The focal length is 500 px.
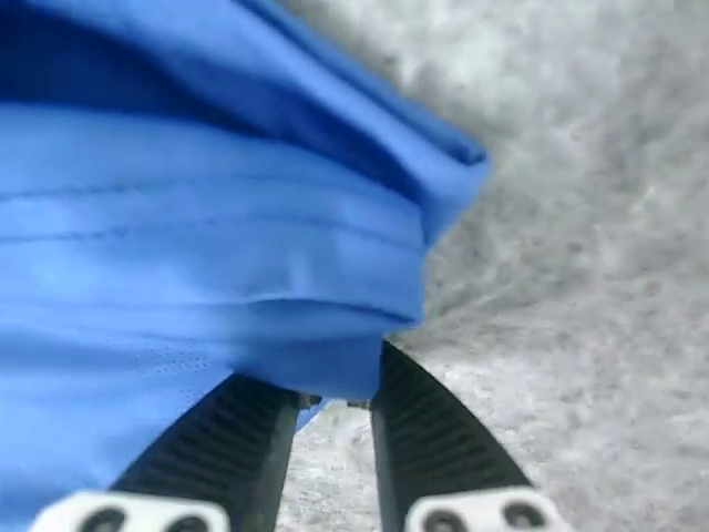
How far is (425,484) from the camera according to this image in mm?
83

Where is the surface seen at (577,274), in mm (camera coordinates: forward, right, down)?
(99, 42, 2)

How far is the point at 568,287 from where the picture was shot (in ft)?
0.331

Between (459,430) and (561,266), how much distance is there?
37 mm

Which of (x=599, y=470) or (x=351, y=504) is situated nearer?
(x=599, y=470)

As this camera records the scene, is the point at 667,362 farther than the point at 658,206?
Yes

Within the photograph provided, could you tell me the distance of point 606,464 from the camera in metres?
0.136

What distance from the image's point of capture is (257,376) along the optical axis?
0.363 ft

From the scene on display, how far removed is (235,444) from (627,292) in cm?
8.1

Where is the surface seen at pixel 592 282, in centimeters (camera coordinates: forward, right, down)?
(9.9, 4.5, 0.3)

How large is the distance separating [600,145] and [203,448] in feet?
0.280

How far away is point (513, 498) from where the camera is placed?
7.6 centimetres

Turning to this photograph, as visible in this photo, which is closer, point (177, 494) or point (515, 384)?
point (177, 494)

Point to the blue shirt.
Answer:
[201,222]

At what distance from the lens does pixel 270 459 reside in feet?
0.302

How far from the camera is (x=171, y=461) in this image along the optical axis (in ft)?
0.277

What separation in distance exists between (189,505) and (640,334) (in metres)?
0.092

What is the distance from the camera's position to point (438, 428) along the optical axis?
9.5 cm
